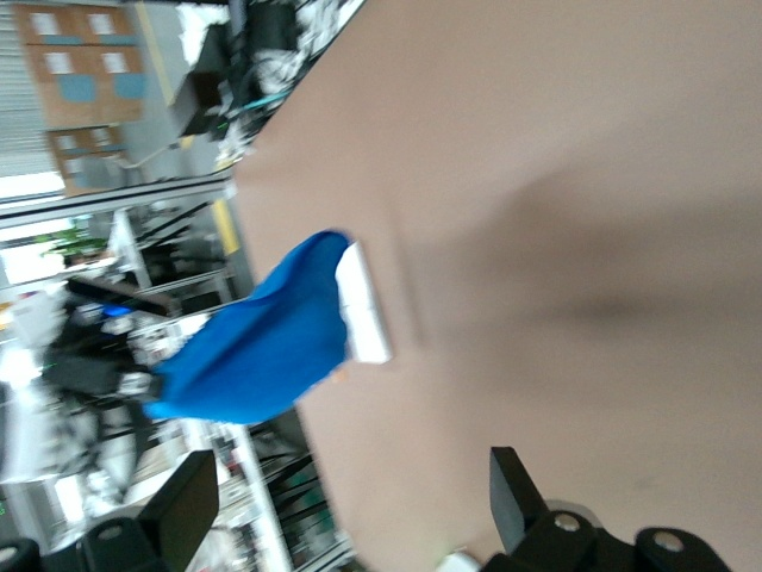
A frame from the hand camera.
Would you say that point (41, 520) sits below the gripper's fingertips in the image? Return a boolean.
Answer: True.
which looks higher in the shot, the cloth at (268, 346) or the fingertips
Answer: The cloth at (268, 346).
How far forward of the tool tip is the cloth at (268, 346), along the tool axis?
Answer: About 0.266 m.
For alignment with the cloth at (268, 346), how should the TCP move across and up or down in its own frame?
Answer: Left: 0.094 m, then down: 0.025 m.
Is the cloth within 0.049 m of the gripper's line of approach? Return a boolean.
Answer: false
